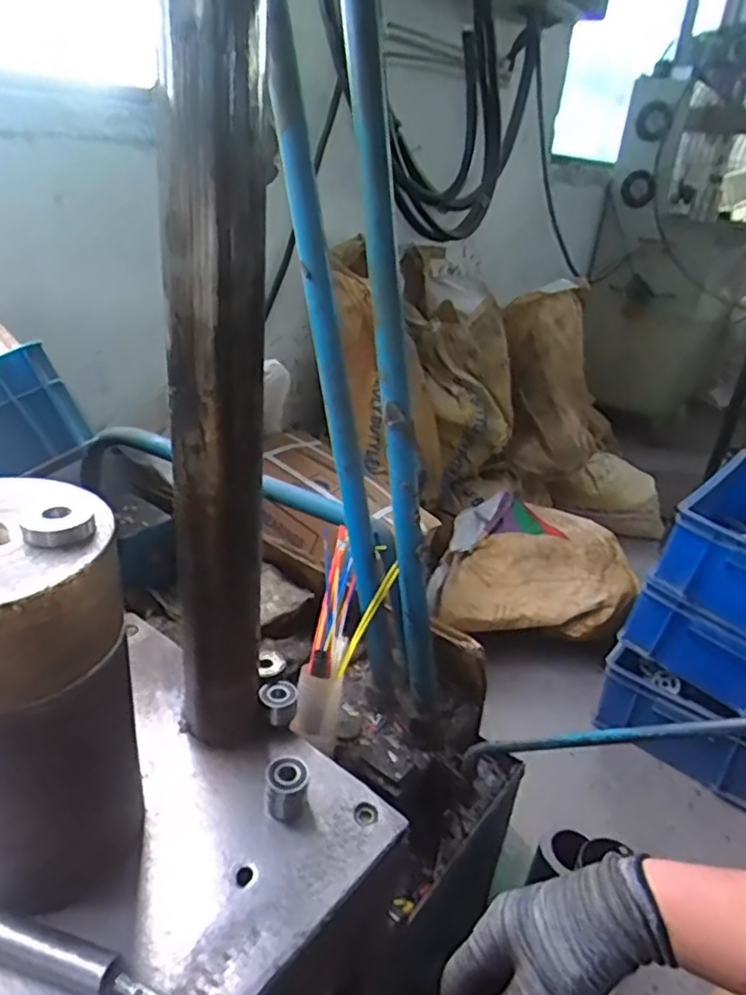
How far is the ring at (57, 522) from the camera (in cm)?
39.4
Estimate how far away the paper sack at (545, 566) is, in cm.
142.9
